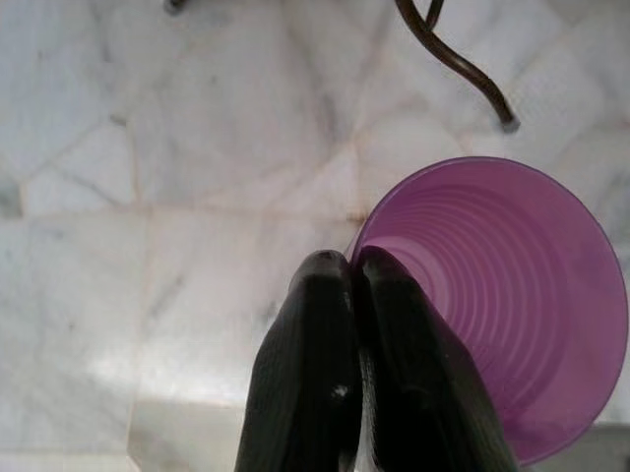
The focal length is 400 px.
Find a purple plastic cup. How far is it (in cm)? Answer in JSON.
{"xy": [510, 258], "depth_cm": 13.6}
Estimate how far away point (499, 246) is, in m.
0.138
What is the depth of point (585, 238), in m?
0.111
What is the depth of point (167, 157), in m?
0.680
